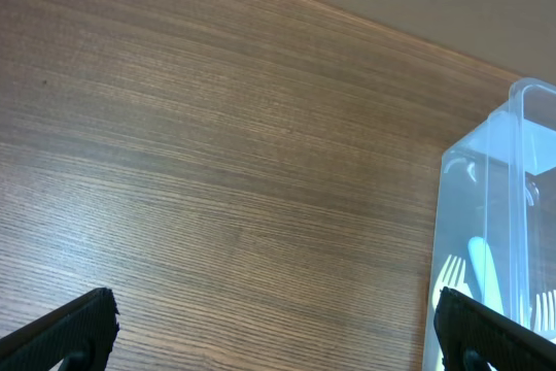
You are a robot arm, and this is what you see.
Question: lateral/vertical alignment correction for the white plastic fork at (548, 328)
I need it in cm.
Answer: 23.6 centimetres to the right, 16.5 centimetres down

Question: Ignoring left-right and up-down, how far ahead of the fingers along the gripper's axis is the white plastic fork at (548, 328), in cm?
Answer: Roughly 13.5 centimetres

